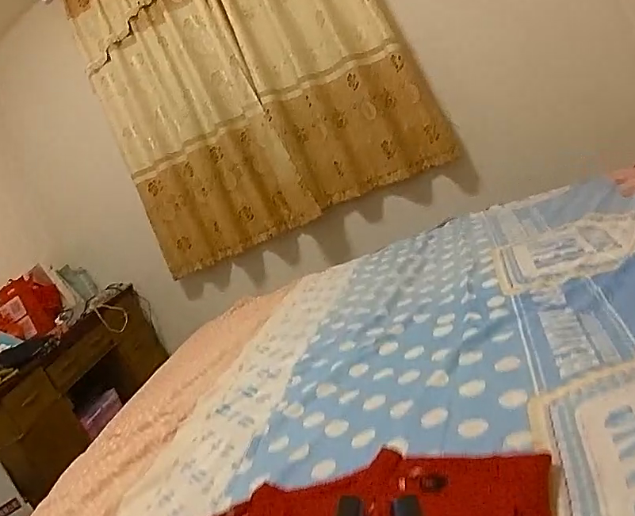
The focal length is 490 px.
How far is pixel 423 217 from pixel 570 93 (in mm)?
814

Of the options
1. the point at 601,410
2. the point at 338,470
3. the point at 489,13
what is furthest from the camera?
the point at 489,13

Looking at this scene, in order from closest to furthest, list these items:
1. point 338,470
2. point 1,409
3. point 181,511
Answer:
point 338,470
point 181,511
point 1,409

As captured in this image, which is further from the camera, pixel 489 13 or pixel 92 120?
pixel 92 120

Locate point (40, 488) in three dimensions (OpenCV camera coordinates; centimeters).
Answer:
(-115.9, 83.4, 158.6)

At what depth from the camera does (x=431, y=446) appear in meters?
0.425

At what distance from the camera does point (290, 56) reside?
192.5 centimetres

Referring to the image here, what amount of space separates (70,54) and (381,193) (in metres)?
1.814

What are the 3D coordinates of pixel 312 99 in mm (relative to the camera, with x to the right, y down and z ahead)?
(-32, -662, 1956)

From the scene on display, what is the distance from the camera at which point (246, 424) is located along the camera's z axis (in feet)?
2.187

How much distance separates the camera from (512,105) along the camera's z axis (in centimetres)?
178.7

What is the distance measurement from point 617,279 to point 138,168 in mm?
2133

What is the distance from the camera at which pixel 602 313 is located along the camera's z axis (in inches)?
20.02

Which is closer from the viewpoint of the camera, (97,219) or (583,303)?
(583,303)

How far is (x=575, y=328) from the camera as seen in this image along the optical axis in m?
0.503

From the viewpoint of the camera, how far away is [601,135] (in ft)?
5.566

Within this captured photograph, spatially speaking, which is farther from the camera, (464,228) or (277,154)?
(277,154)

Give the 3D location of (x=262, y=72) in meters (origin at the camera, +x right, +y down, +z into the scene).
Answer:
(-0.243, -0.793, 1.957)

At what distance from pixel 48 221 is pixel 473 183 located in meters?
2.237

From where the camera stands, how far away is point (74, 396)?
2.052 metres

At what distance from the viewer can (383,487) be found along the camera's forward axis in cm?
39.4

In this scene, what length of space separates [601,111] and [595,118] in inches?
1.60

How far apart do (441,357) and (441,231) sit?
2.419 feet
